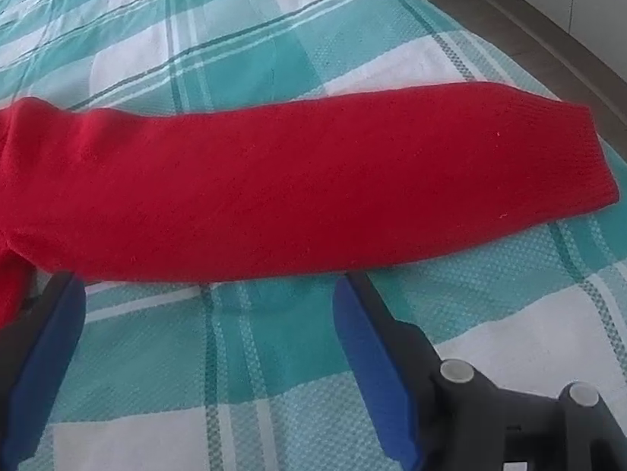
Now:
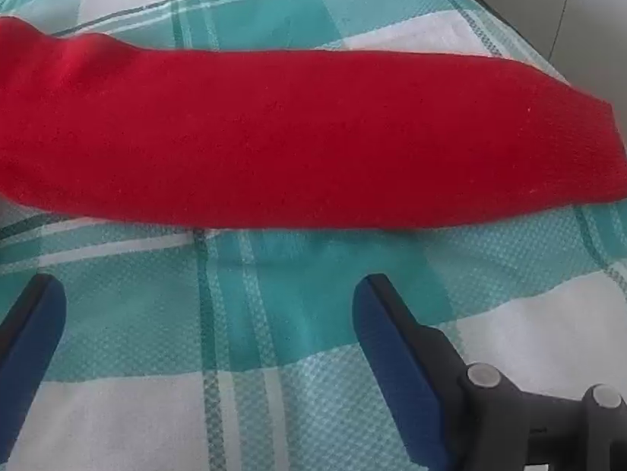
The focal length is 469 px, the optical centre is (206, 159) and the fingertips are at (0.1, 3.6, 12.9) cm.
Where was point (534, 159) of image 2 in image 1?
[503, 183]
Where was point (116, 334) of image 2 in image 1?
[136, 379]
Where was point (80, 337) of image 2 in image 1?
[108, 384]
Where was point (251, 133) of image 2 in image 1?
[242, 191]
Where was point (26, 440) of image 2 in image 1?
[68, 468]
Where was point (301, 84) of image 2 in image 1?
[285, 136]
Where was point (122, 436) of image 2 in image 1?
[142, 462]
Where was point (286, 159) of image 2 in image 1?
[272, 213]
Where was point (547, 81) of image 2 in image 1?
[519, 97]
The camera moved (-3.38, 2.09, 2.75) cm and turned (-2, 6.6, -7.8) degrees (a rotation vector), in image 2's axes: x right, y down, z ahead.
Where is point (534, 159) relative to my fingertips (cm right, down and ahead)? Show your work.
Match in image 1: (503, 183)
Lens distortion: too large to triangulate
Depth ≈ 17.0 cm
Right of the camera ≈ 14.5 cm
Down from the camera ≈ 0.0 cm
From the fingertips = (right, down, depth) − fingertips = (14.5, 0.0, 17.0) − (0.1, 3.6, 12.9) = (14.4, -3.6, 4.1) cm
Would the fingertips close on that exact spot? no
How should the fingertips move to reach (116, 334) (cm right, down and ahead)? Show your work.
Match in image 1: (136, 379)
Lens distortion: too large to triangulate
Depth ≈ 17.5 cm
Right of the camera ≈ -3.6 cm
Down from the camera ≈ 7.0 cm
From the fingertips = (right, down, depth) − fingertips = (-3.6, 7.0, 17.5) − (0.1, 3.6, 12.9) = (-3.7, 3.4, 4.6) cm
Would the fingertips close on that exact spot? no
